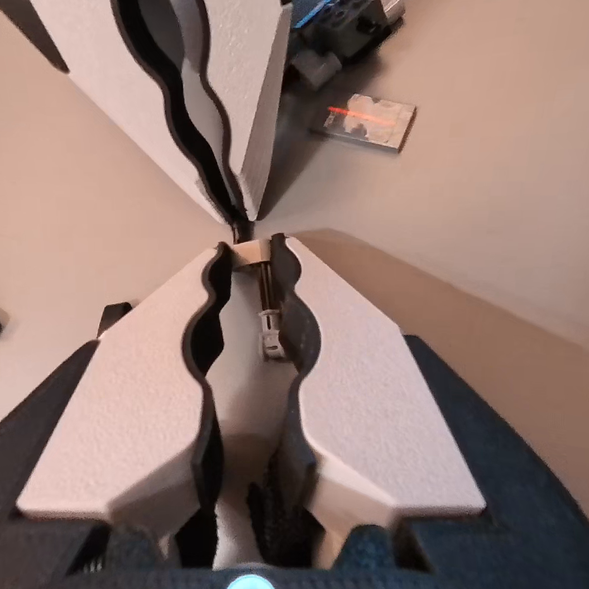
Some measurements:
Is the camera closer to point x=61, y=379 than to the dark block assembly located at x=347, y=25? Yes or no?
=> Yes.
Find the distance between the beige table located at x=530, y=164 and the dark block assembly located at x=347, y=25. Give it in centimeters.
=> 7.1cm.
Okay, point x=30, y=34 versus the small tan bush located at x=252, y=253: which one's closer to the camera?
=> Point x=30, y=34.
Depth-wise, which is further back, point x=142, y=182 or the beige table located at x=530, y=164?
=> Point x=142, y=182.
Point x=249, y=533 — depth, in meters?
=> 0.136m.
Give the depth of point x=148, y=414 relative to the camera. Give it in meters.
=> 0.075m.
